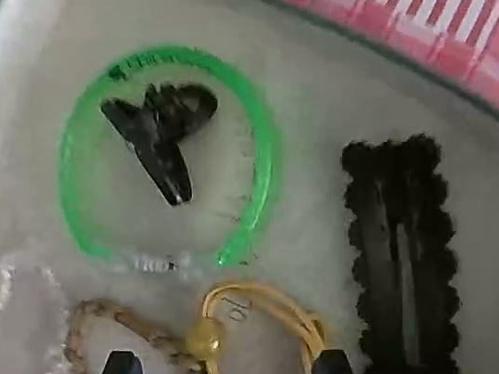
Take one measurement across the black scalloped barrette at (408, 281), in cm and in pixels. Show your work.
Real size ≈ 2.6 cm
Endpoints: (359, 287), (454, 277)
Size in the image = √((454 - 359)² + (287 - 277)²) = 96 px
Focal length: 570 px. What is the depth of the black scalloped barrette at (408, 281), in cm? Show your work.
Distance from the camera = focal length · real size / size in the image = 570 · 2.6 / 96 = 15.4 cm
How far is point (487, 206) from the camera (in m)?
0.143
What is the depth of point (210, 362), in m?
0.173
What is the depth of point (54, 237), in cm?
20.5
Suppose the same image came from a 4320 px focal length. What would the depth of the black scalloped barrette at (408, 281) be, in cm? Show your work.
Distance from the camera = focal length · real size / size in the image = 4320 · 2.6 / 96 = 117.0 cm
